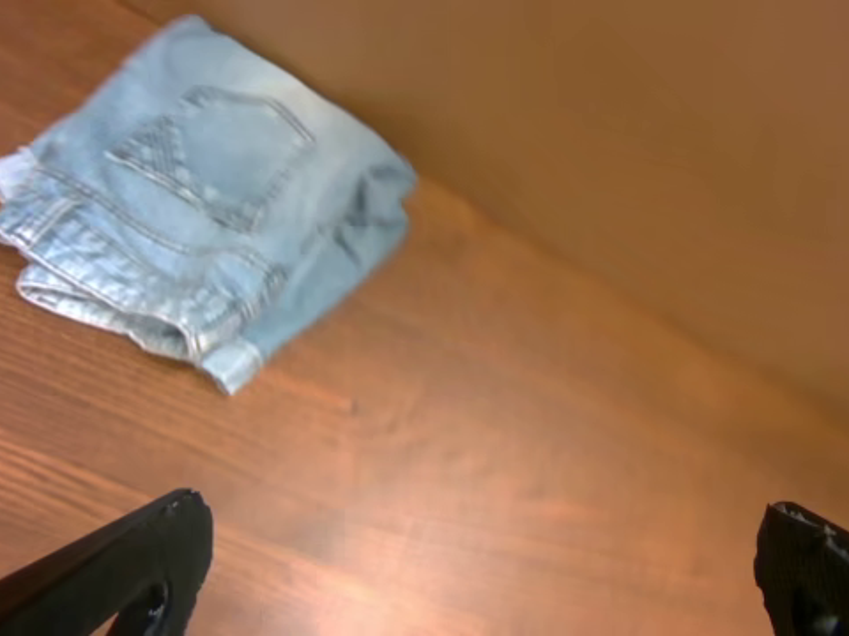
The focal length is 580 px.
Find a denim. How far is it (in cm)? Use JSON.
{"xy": [200, 212], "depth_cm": 44.6}
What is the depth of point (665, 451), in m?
0.585
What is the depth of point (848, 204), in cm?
45.4
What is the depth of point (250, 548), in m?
0.399
